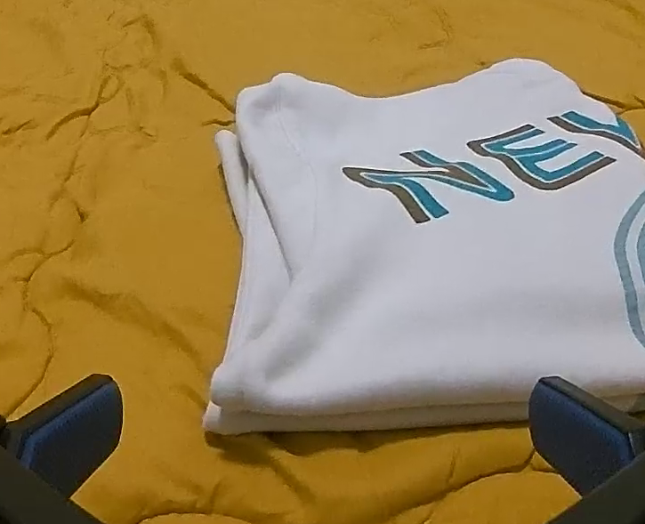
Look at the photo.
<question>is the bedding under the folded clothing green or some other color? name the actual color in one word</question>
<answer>yellow</answer>
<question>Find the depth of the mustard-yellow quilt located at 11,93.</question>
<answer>Looks like 0.478 m.</answer>
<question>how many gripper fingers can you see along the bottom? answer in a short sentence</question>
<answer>there are two gripper fingers in view.</answer>
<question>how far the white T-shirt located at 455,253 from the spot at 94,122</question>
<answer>That's roughly 0.298 m.</answer>
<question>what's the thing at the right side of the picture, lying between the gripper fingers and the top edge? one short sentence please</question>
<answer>it's a folded piece of clothing with printed lettering on it.</answer>
